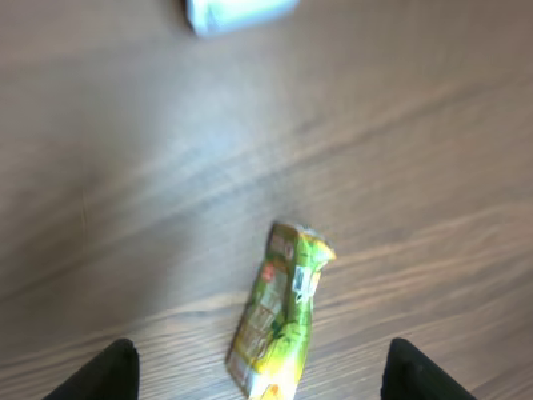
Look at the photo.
The side offset from the fingertips to the yellow-green packet at pixel column 265, row 362 works out to 0.009 meters to the right.
The forward offset of the yellow-green packet at pixel column 265, row 362 from the gripper's fingertips along the tool axis is 0.164 meters.
